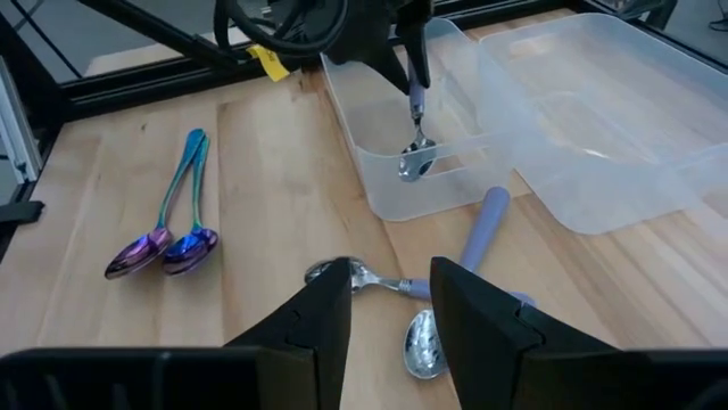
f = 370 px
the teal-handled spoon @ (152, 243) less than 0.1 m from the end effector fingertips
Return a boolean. False
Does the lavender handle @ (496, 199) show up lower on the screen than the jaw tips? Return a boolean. False.
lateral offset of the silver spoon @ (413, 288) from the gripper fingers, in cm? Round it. Right by 3 cm.
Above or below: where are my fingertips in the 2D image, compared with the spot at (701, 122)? Below.
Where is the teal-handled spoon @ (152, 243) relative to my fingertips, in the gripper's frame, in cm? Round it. Left by 18 cm, then down by 8 cm, then forward by 18 cm.
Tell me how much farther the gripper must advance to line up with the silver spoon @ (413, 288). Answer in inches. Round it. About 5 in.
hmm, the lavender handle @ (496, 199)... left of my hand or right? Right.
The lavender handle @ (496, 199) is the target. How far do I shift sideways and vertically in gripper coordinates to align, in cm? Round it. Right by 10 cm, then down by 5 cm.
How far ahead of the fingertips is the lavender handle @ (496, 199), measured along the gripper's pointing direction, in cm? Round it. About 20 cm.
